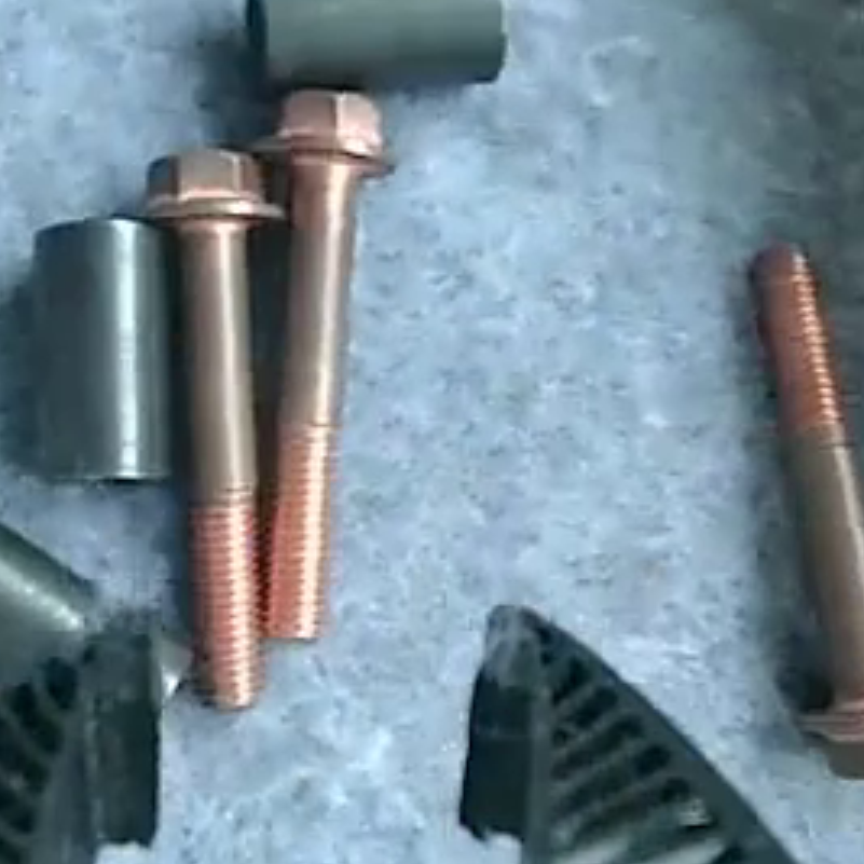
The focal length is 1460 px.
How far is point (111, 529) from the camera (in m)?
0.199
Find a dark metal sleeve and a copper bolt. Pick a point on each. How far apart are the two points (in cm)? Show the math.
Dark metal sleeve: pixel (380, 24), depth ≈ 19.7 cm
Copper bolt: pixel (328, 137), depth ≈ 19.3 cm
Offset across the image ≈ 1.7 cm
Depth offset = 19.7 − 19.3 = 0.4 cm
Distance = √(offset across the image² + depth offset²) = √(1.7² + 0.4²) = 1.7 cm
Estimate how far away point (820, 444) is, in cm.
20.5
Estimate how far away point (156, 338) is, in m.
0.190
